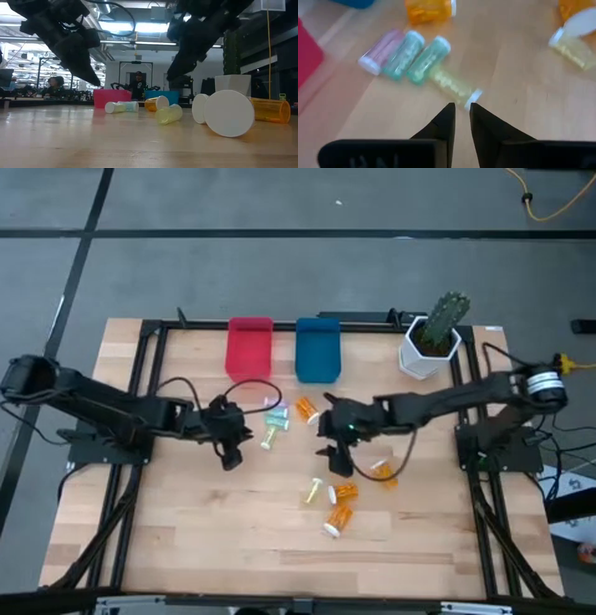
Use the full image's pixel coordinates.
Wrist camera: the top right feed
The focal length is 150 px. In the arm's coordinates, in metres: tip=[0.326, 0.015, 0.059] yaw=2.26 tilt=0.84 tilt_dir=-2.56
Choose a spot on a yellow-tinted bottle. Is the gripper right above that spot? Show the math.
Yellow-tinted bottle: pixel (454, 86)
Where the gripper would land: (450, 131)
Error right in the picture ≈ 0.005 m
Error up in the picture ≈ 0.055 m
Picture right, in the arm's axes = (cos(yaw), sin(yaw)) = (cos(2.26), sin(2.26)) = (-0.636, 0.772)
Picture up, in the arm's axes = (-sin(yaw), cos(yaw)) = (-0.772, -0.636)
Move = error right × picture right + error up × picture up = 0.005 × (-0.636, 0.772) + 0.055 × (-0.772, -0.636) = (-0.046, -0.031) m
Target = tip + move = (0.326, 0.015) + (-0.046, -0.031) = (0.280, -0.016) m
Distance to move = √((-0.046)² + (-0.031)²) = 0.055 m
Lined up (within 0.02 m)? 0.055 ≥ 0.02, so no
